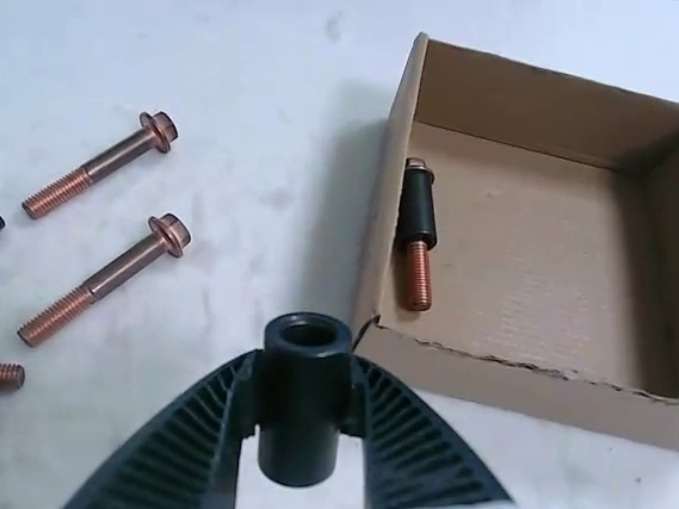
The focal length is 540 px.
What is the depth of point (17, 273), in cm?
23.0
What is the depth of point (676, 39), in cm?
40.4
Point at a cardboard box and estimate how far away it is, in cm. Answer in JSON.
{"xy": [560, 321], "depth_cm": 25.5}
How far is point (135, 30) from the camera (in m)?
0.328
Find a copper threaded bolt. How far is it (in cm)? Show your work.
Location: (156, 134)
Edges: (40, 217), (170, 120)
Apparent span = √((170 − 40)² + (217 − 120)²) = 162 px
True span ≈ 7.5 cm
Depth = focal length × true span ÷ apparent span = 540 × 7.5 ÷ 162 = 25.0 cm
